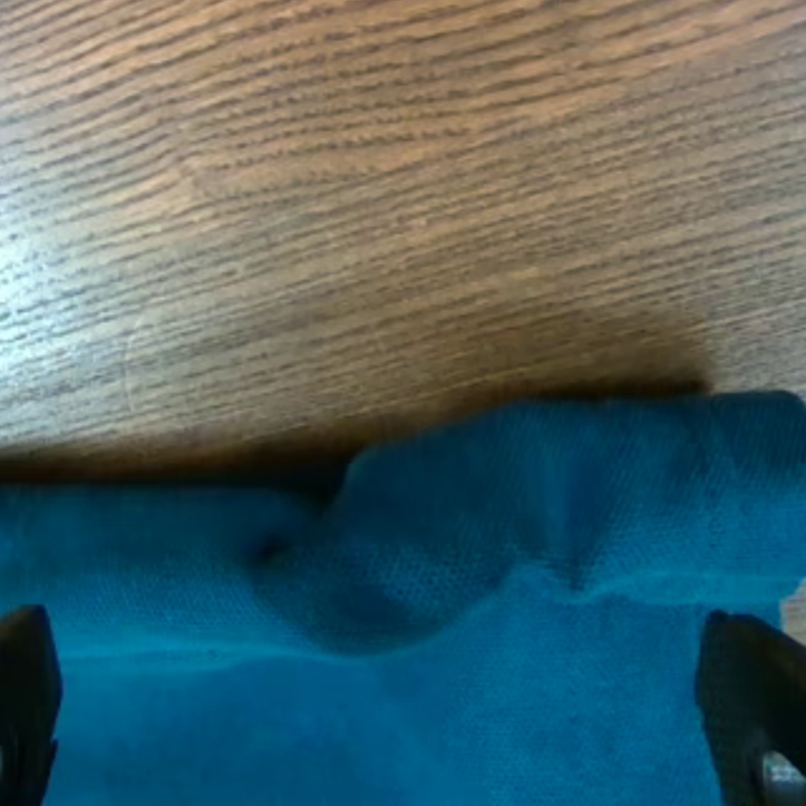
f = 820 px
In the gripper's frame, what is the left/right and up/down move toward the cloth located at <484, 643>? right: 17 millimeters and down: 49 millimeters
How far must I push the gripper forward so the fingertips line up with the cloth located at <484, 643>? about 51 millimeters
